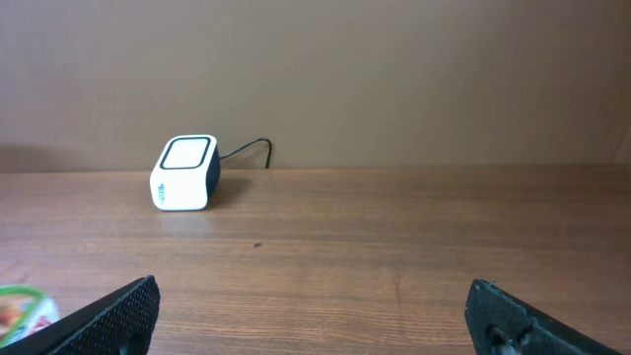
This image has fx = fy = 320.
For alignment with the green packet at (30, 314), what lateral step should the arm take, in mm? 296 mm to the left
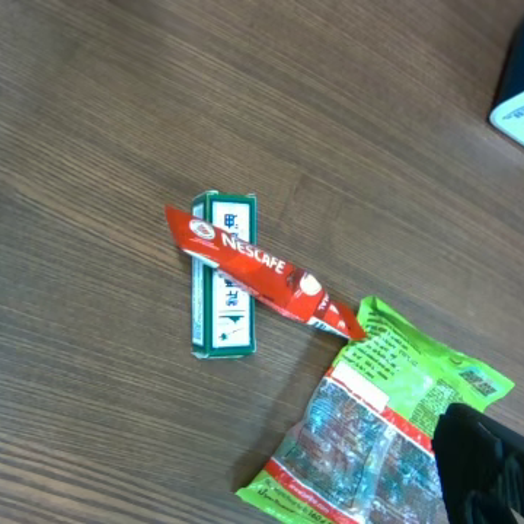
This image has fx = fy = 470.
For alignment with the snack packet at (350, 472), what lateral step should the arm take, in mm? 96 mm to the right
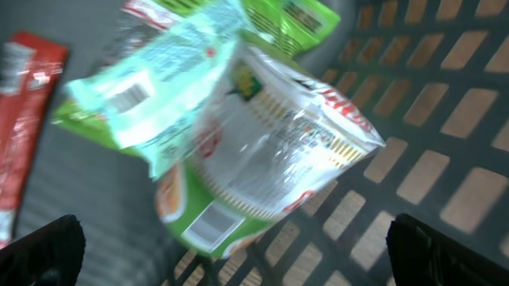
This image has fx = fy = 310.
For alignment with the red packet at (33, 55), what lateral step should the arm take, in mm? 140 mm to the left
